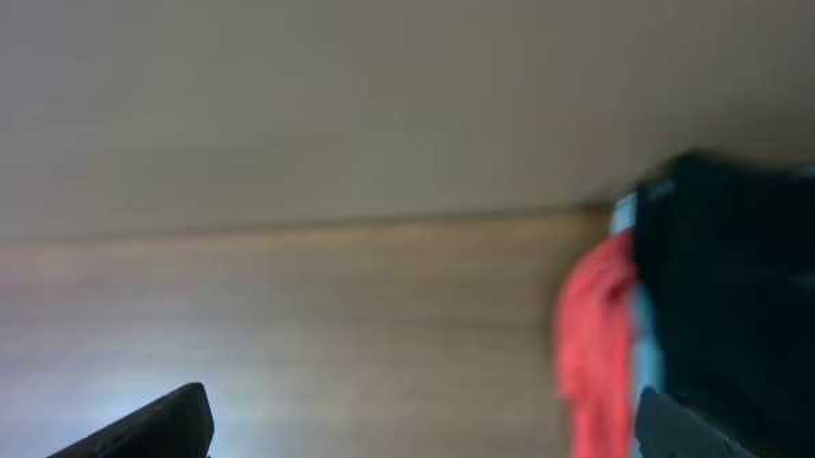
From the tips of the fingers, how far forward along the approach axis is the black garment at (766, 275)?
Still 18.2 cm.
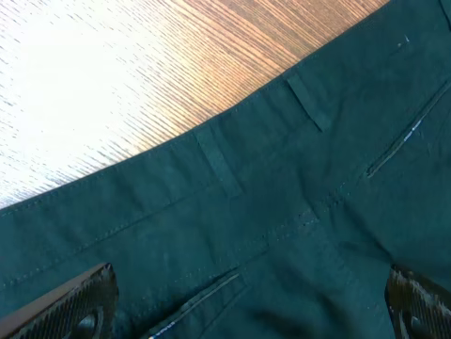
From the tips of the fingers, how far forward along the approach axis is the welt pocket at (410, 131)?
Still 17.5 cm.
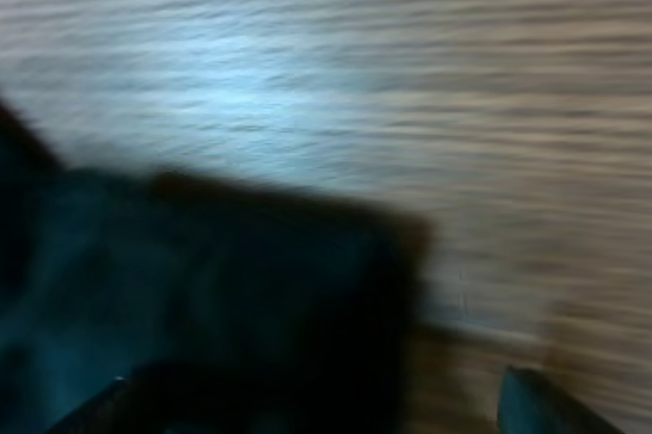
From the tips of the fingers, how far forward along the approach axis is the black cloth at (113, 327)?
Still 3.1 cm.
